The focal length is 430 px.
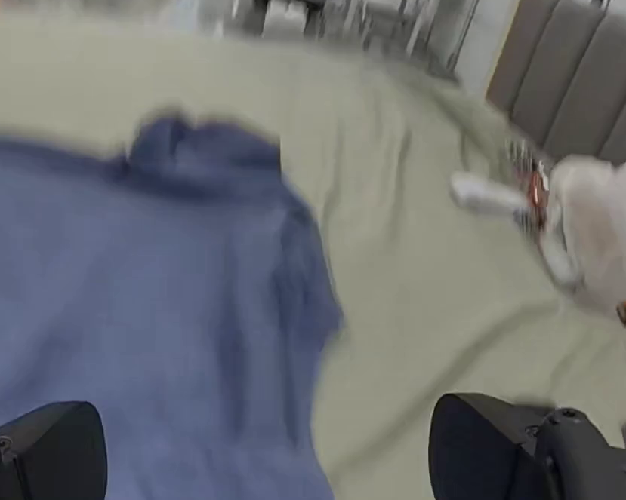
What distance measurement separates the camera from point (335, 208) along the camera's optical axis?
0.495m

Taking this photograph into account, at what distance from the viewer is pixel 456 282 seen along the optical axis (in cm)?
45.1

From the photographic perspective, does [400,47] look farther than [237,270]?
Yes

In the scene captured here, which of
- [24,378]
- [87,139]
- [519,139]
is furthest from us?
[519,139]

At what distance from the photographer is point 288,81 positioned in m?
0.783

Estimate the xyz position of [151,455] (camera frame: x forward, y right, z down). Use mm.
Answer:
(238, -98, 131)

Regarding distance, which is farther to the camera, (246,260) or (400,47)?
(400,47)

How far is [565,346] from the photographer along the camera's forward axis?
0.419 m

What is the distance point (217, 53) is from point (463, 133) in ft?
1.752

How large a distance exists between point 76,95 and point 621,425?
805mm

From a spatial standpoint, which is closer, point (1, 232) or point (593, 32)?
point (1, 232)

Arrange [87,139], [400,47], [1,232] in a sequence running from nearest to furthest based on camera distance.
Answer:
[1,232] < [87,139] < [400,47]

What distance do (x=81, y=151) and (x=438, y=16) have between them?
4.104m

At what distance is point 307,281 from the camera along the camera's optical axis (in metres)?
0.386

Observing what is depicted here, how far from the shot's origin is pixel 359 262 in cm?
43.3

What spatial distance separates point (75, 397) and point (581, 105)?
929 millimetres

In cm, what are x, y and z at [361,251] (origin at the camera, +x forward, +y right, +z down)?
(44.8, 5.1, 0.2)

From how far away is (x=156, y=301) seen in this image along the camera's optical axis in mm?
327

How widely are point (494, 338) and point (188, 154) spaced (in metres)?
0.380

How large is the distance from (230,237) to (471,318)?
0.828 ft

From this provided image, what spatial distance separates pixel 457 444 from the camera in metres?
0.100

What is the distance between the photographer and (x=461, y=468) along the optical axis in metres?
0.096

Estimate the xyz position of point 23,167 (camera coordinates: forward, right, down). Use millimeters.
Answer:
(389, -314, -85)
